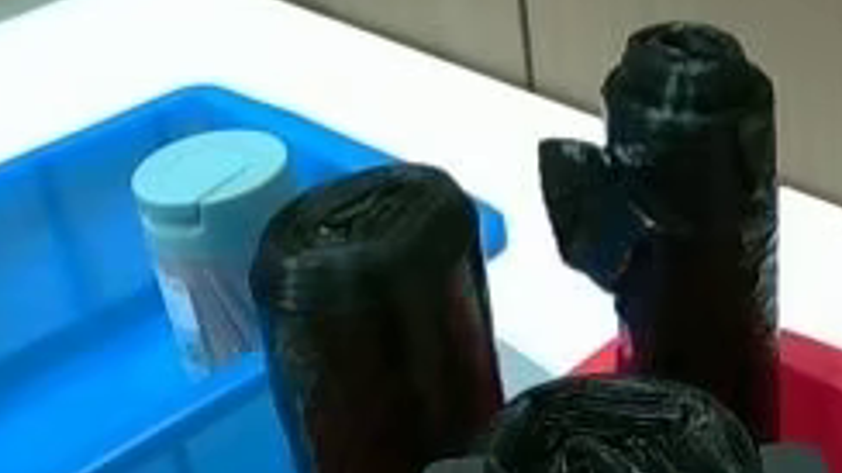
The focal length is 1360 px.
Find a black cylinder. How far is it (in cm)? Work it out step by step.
Location: (374, 302)
Endpoints: (276, 410), (496, 368)
Size in pixels = sqrt((496 - 276)^2 + (410 - 368)^2) = 224 px
True size ≈ 4.0 cm
Depth = focal length * true size / size in pixels = 1360 * 4.0 / 224 = 24.3 cm
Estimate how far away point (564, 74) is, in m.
0.651
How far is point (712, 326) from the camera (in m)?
0.310
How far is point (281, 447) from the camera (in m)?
0.378
